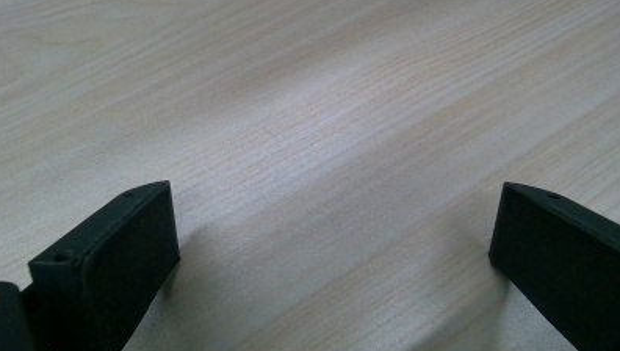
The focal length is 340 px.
**What depth would a depth sensor at the camera report for the surface at <43, 148> (m)? Reply in plain English.**
The camera is 0.114 m from the surface at <43, 148>.

**Distance of the surface at <547, 343> from the lens (m)? Reply in plain English.**
Around 0.090 m.

**Please compute the straight-line distance between the surface at <467, 52> and the surface at <404, 342>. I need it in m. Reply in plain English.**
Looks like 0.111 m.

